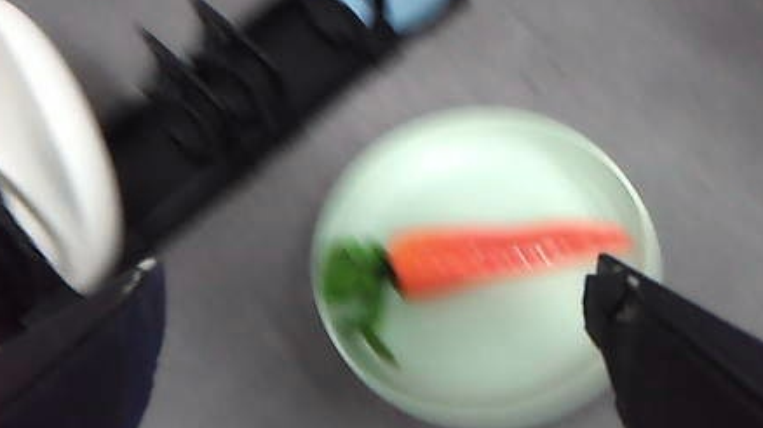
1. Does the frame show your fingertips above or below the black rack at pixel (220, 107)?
The fingertips appear below the black rack at pixel (220, 107) in the frame.
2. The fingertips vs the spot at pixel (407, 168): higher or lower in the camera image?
In the camera image, the fingertips appear lower than the spot at pixel (407, 168).
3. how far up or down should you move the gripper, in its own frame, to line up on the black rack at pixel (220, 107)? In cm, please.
The up/down move of the end effector in its own frame that lines it up with the black rack at pixel (220, 107) is 10.6 cm down.
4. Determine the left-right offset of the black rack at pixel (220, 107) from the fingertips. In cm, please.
The side offset from the fingertips to the black rack at pixel (220, 107) works out to 10.9 cm to the left.
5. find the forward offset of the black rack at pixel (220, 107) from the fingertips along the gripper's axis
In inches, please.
For the fingertips to be even with the black rack at pixel (220, 107), the arm must advance 15.6 in.
